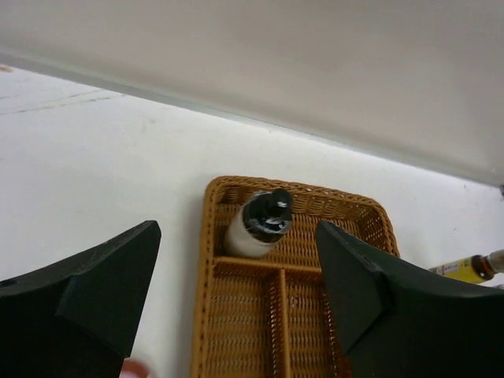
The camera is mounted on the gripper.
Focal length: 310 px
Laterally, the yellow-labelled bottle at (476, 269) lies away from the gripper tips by 13.0 in right.
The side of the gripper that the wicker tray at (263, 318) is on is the right.
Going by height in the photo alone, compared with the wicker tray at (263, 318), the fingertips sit higher.
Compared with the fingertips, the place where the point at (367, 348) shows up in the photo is lower.
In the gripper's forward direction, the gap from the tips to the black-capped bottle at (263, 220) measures 4.5 in.
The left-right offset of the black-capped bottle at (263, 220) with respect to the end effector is 0.9 in right.
